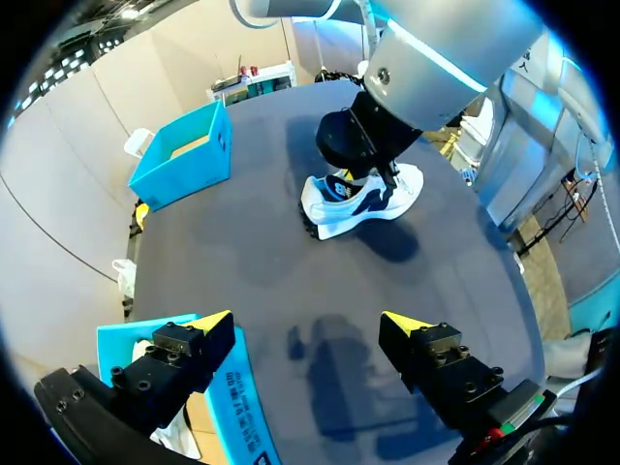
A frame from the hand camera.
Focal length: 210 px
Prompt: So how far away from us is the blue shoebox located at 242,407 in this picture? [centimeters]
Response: 21.0 centimeters

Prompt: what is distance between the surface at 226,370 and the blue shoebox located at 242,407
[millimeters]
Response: 67 millimeters

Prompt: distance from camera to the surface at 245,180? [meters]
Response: 0.529 meters

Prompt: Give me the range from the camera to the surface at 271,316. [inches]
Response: 13.5 inches

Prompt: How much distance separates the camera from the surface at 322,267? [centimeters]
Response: 37.9 centimeters

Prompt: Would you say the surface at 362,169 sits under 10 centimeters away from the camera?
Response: No

